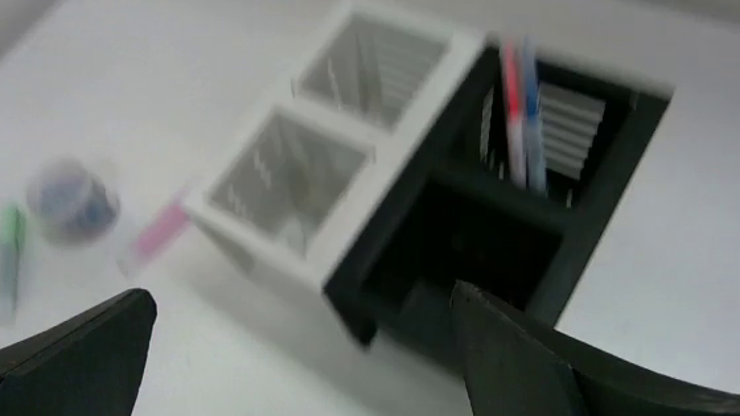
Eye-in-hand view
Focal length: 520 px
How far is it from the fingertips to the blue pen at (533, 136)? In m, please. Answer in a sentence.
The distance from the fingertips to the blue pen at (533, 136) is 0.222 metres.
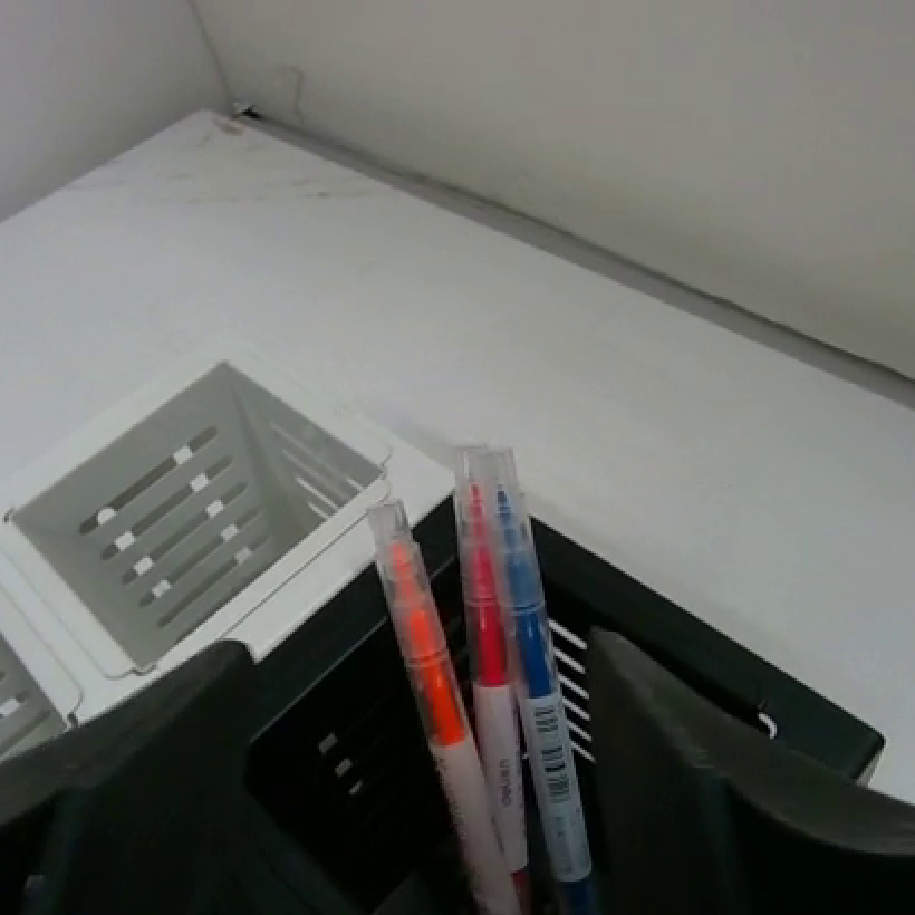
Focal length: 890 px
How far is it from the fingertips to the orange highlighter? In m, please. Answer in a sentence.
The distance from the fingertips to the orange highlighter is 0.037 metres.
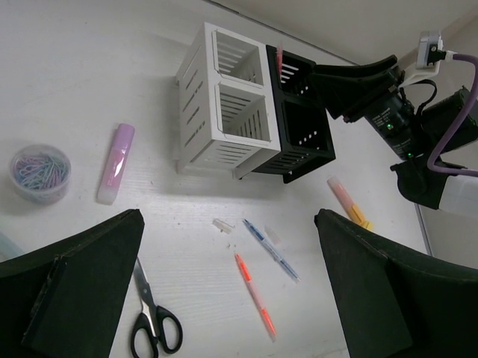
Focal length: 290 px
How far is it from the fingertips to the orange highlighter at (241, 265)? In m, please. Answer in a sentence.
The distance from the fingertips to the orange highlighter at (241, 265) is 0.332 metres.
